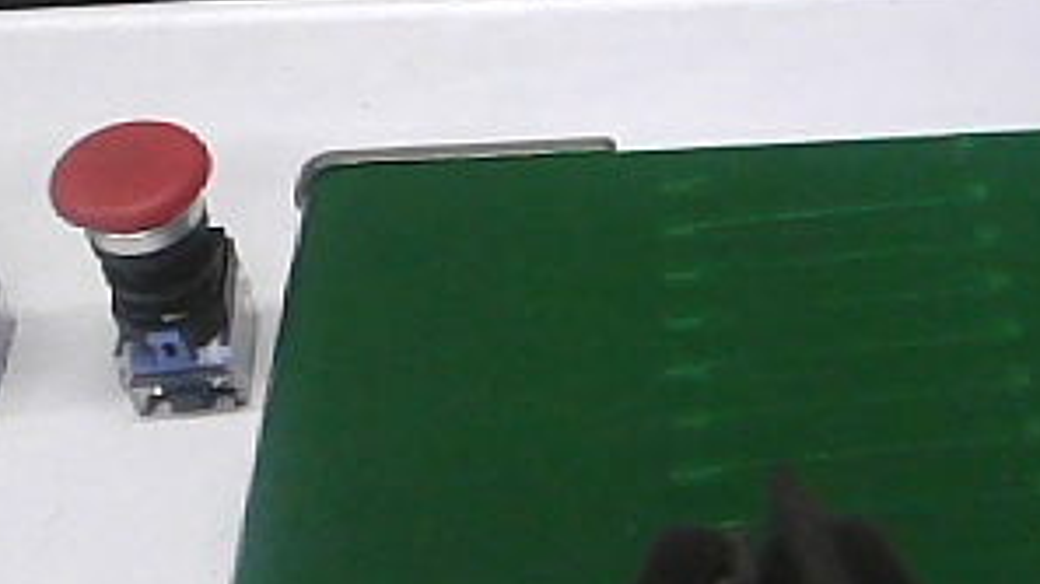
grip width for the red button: 1.4 inches.
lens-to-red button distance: 16.7 inches.
